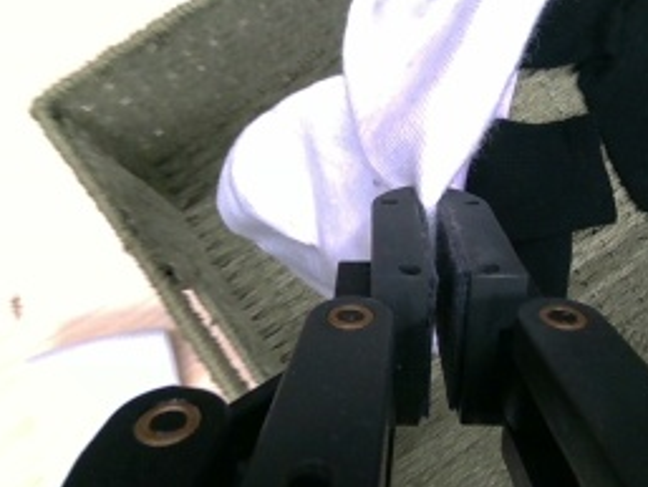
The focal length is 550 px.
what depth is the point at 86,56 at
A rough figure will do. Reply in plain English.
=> The distance between the lens and the point at 86,56 is 35 cm.
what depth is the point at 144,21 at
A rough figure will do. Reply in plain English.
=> The distance between the lens and the point at 144,21 is 35 cm.
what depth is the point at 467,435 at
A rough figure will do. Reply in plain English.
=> The distance between the lens and the point at 467,435 is 33 cm.
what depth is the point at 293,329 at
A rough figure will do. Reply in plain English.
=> The distance between the lens and the point at 293,329 is 33 cm.
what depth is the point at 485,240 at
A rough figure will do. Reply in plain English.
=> The distance between the lens and the point at 485,240 is 9 cm.
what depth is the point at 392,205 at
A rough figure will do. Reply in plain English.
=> The distance between the lens and the point at 392,205 is 11 cm.
